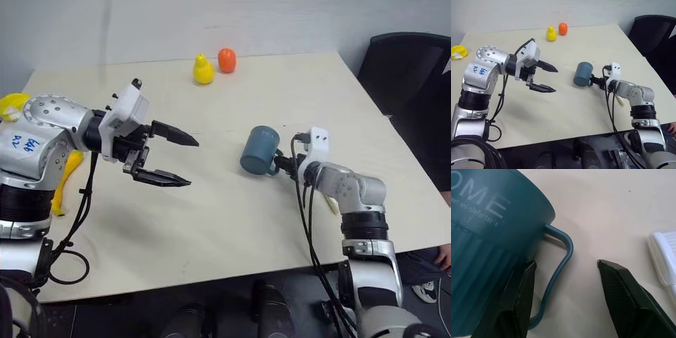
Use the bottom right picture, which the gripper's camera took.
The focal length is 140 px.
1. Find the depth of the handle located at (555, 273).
9.4 cm.
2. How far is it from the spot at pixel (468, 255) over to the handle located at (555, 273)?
5.1 cm.
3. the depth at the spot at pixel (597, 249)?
10.7 cm.
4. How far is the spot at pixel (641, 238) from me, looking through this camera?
10.5 cm.
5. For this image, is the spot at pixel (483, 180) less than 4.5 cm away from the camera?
Nope.
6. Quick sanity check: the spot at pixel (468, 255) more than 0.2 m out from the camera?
Nope.
